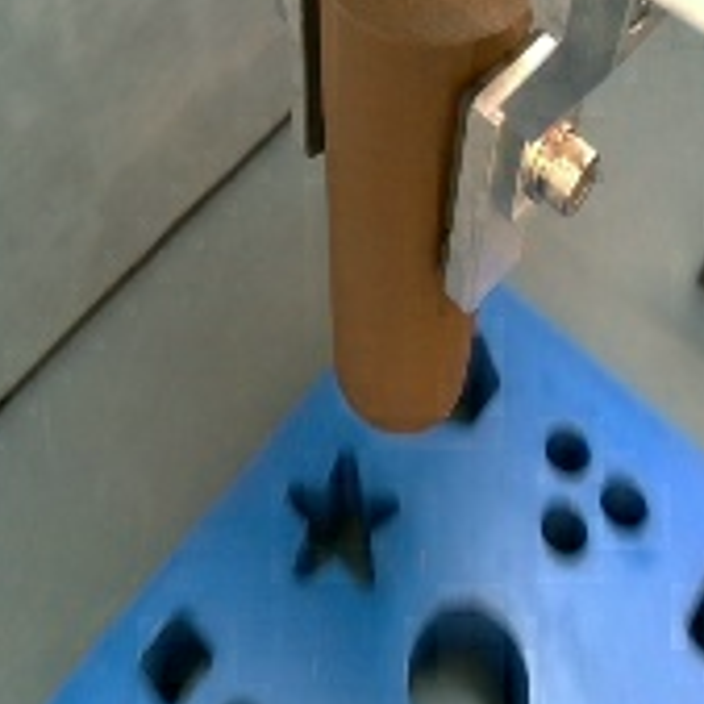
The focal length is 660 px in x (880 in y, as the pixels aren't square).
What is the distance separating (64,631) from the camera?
29.7 centimetres

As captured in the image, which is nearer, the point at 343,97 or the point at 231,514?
the point at 343,97

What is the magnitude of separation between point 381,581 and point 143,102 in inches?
10.03

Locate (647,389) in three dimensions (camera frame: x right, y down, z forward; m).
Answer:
(0.154, 0.015, 0.337)

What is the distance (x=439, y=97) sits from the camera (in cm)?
12.8

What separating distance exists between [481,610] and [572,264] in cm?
18.8

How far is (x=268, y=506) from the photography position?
0.26 m

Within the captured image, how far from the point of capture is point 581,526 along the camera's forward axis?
258 mm

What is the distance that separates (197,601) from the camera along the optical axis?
249mm

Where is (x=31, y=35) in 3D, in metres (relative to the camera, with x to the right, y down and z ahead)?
(-0.172, -0.127, 0.344)

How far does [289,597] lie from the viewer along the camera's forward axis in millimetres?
248

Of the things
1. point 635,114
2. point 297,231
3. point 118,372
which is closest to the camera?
point 118,372

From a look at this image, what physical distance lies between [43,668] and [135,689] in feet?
0.26

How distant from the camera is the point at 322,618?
0.801 feet

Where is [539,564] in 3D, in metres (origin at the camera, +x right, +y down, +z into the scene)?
(0.071, 0.060, 0.249)

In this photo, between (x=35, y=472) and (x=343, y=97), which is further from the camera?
(x=35, y=472)

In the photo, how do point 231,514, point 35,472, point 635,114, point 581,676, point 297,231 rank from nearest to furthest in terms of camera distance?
point 581,676, point 231,514, point 35,472, point 297,231, point 635,114

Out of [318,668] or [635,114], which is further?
[635,114]

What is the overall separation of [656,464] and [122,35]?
325 mm

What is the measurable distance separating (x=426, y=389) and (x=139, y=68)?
27.0cm

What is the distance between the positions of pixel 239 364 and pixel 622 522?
0.651ft

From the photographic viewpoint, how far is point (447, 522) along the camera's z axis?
0.845 feet

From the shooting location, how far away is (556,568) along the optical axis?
248mm
